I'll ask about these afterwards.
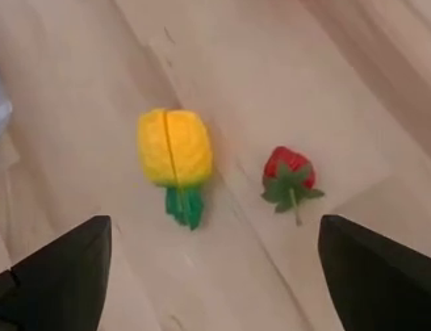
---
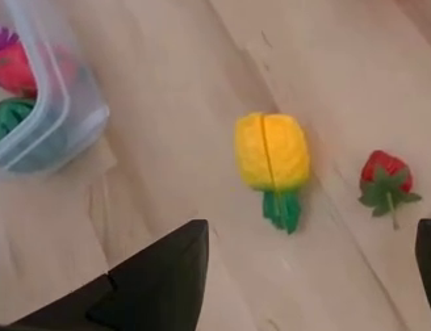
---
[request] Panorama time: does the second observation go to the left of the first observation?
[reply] yes
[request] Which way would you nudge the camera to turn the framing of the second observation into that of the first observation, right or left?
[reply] right
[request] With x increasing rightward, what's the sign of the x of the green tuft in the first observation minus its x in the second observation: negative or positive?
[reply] negative
